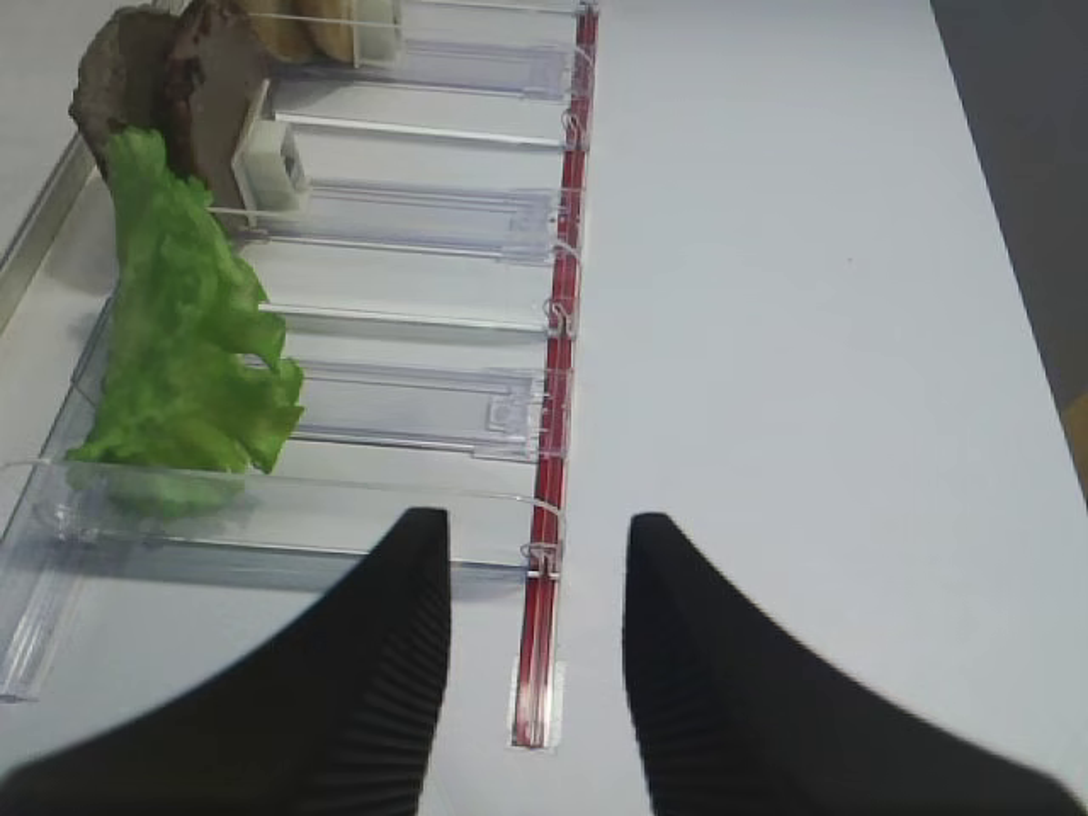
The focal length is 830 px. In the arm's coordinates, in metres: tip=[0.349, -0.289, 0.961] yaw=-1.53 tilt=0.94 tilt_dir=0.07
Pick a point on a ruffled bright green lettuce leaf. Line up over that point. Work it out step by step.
Ruffled bright green lettuce leaf: pixel (184, 332)
Going straight down, the gripper lands at: (559, 741)
Gap right in the picture: about -0.115 m
Gap up in the picture: about 0.106 m
Picture right, in the arm's axes = (cos(yaw), sin(yaw)) = (cos(-1.53), sin(-1.53)) = (0.041, -0.999)
Picture up, in the arm's axes = (-sin(yaw), cos(yaw)) = (0.999, 0.041)
Move = gap right * picture right + gap up * picture up = -0.115 * (0.041, -0.999) + 0.106 * (0.999, 0.041) = (0.101, 0.119) m
New position = tip + move = (0.349, -0.289) + (0.101, 0.119) = (0.450, -0.170) m
Length of the move = sqrt(0.101^2 + 0.119^2) = 0.156 m
Lined up before the move (within 0.02 m)? 0.156 >= 0.02, so no
